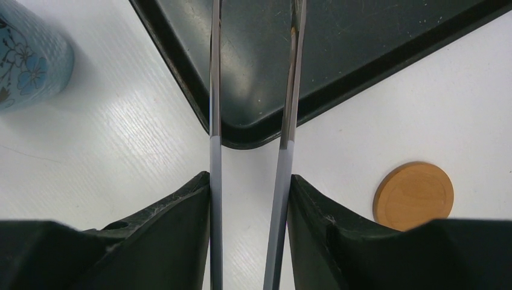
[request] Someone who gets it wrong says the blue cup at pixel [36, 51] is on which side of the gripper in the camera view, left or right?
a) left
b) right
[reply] b) right
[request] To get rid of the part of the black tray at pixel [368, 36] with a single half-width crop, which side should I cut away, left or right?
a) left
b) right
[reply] b) right
